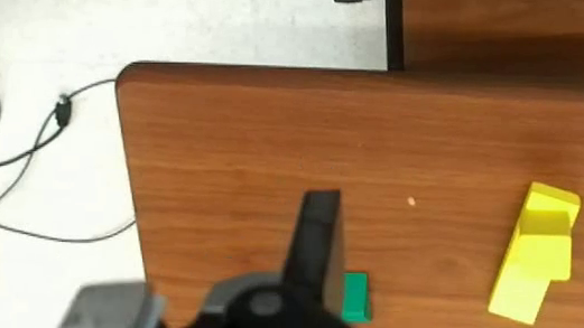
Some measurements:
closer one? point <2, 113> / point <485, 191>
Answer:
point <485, 191>
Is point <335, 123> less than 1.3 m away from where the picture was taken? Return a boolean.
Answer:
True
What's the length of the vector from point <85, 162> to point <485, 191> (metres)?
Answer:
1.26
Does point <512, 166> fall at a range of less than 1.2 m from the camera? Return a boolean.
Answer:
True
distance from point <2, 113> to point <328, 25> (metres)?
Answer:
0.69
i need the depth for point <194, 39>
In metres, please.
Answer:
1.46
